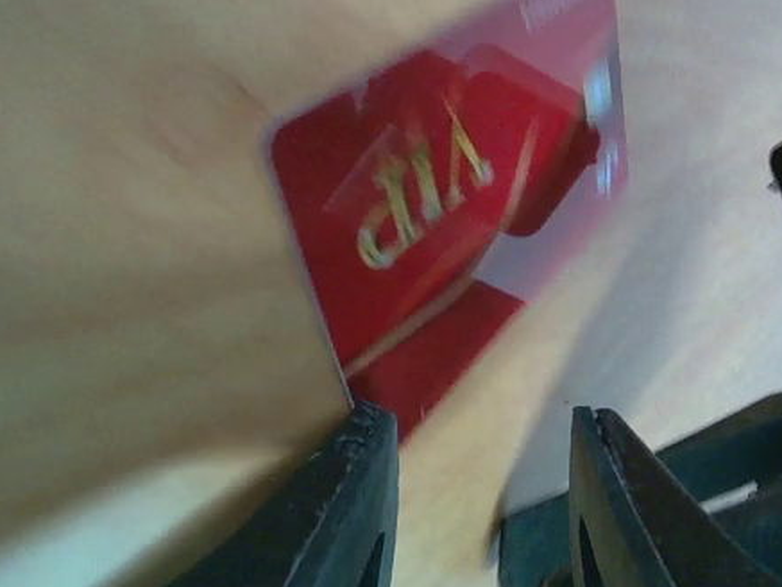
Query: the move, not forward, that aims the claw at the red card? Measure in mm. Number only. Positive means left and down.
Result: [5, -29]
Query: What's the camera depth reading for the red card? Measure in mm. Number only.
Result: 106
